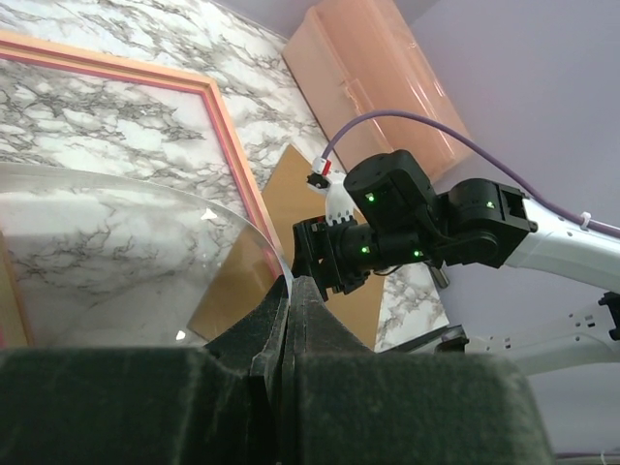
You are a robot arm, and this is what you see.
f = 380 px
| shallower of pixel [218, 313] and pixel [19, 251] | pixel [19, 251] |
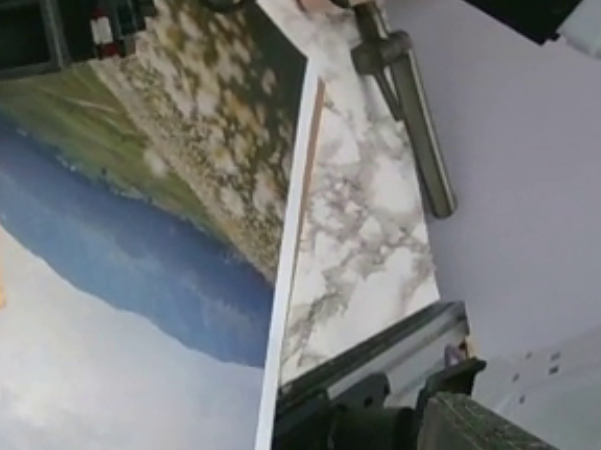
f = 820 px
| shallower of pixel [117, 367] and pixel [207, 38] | pixel [117, 367] |
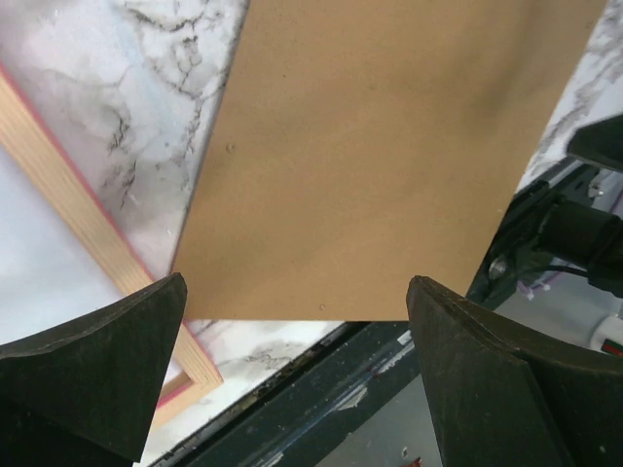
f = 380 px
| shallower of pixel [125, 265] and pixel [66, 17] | pixel [66, 17] |
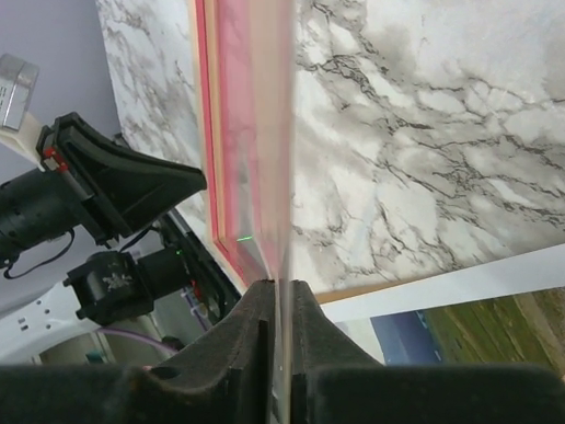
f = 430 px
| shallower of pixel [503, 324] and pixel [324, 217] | pixel [503, 324] |
